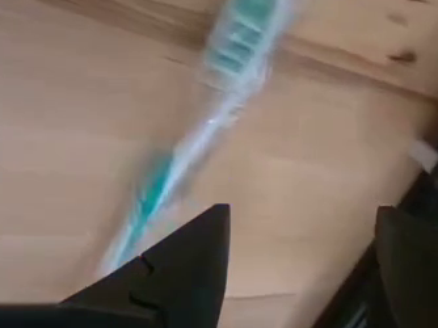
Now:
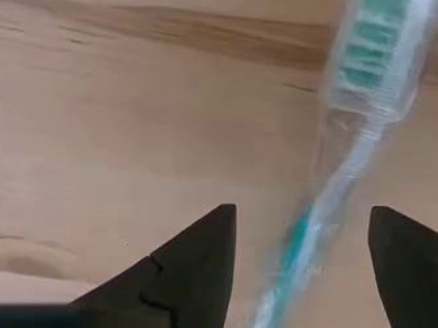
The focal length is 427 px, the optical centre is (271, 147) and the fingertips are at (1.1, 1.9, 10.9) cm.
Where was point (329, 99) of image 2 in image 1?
[202, 75]
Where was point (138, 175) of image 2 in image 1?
[3, 123]
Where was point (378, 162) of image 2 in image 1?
[233, 126]
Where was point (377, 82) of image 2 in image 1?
[242, 69]
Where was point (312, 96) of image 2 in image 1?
[182, 68]
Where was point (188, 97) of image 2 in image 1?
[69, 57]
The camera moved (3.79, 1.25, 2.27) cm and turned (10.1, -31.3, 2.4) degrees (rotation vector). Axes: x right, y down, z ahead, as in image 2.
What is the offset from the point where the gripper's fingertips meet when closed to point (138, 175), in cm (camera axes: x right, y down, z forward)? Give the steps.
In image 1: (3, 123)
Lens distortion: small
Without the rotation = (3, 123) rotated by (-10.1, 31.3, -2.4) degrees = (265, 203)
Disparity in x = 265 − 138 = 127 px
Pixels from centre = 265 − 271 = -6 px
Depth = (focal length × move right − pixels from centre × move ahead) / disparity = (427 × 3.79 − (-6) × 2.27) / 127 = (1618.33 − (-13.62)) / 127 = 1631.95 / 127 = 12.8 cm
Right of the camera = (x − centre x) × depth / focal length = (138 − 271) × 12.8 / 427 = -4.0 cm
Down from the camera = (y − centre y) × depth / focal length = (175 − 147) × 12.8 / 427 = 0.8 cm
Offset = (right, down, depth) − fingertips = (-4.0, 0.8, 12.8) − (1.1, 1.9, 10.9) = (-5.1, -1.1, 1.9) cm
Is that point where the fingertips would close? no
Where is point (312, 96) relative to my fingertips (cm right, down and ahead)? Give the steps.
In image 1: (182, 68)
Lens distortion: small
Without the rotation = (182, 68) rotated by (-10.1, 31.3, -2.4) degrees = (421, 143)
Disparity in x = 421 − 312 = 109 px
Pixels from centre = 421 − 271 = 150 px
Depth = (focal length × move right − pixels from centre × move ahead) / disparity = (427 × 3.79 − 150 × 2.27) / 109 = (1618.33 − 340.5) / 109 = 1277.83 / 109 = 11.7 cm
Right of the camera = (x − centre x) × depth / focal length = (312 − 271) × 11.7 / 427 = 1.1 cm
Down from the camera = (y − centre y) × depth / focal length = (96 − 147) × 11.7 / 427 = -1.4 cm
Offset = (right, down, depth) − fingertips = (1.1, -1.4, 11.7) − (1.1, 1.9, 10.9) = (0.0, -3.3, 0.8) cm
Is that point where the fingertips would close? no
